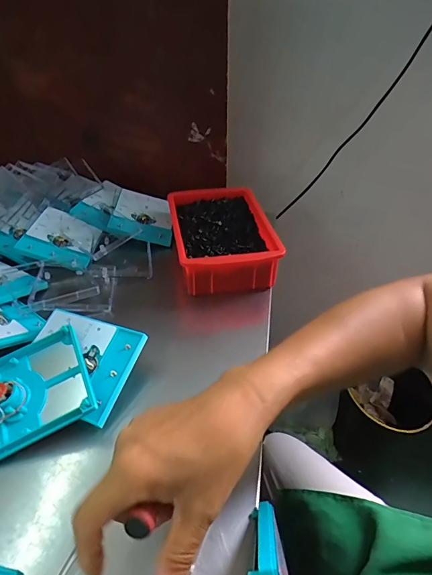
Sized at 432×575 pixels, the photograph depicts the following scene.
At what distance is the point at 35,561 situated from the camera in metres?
0.270

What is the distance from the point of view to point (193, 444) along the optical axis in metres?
0.216

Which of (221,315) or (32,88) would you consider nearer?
(221,315)

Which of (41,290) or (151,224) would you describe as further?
(151,224)

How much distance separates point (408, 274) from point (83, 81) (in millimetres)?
890

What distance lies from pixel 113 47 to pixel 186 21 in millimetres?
111

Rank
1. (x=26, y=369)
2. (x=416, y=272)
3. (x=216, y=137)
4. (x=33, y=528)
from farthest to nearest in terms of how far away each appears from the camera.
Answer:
1. (x=416, y=272)
2. (x=216, y=137)
3. (x=26, y=369)
4. (x=33, y=528)

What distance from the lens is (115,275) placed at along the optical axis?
1.703ft

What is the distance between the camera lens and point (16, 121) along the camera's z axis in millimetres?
650

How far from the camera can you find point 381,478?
3.524 feet

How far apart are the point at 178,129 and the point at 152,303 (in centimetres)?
29.7

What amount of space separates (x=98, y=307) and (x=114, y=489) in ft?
0.970

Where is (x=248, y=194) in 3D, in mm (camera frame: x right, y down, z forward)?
(51, -148, 596)

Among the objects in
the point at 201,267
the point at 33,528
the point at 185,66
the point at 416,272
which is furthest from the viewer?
the point at 416,272

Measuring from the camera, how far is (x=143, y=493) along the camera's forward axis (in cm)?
20.8

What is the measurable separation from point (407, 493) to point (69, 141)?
3.999 ft

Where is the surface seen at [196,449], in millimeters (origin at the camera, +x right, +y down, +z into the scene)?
(-11, 92, 215)

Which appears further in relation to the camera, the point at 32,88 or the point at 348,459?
the point at 348,459

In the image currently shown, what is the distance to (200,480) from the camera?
212 mm

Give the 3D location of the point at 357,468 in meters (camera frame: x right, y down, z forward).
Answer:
(0.405, 0.518, 1.082)

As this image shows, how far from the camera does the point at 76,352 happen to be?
376 mm

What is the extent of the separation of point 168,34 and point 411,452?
3.707 ft

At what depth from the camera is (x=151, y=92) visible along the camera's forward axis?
0.572 metres
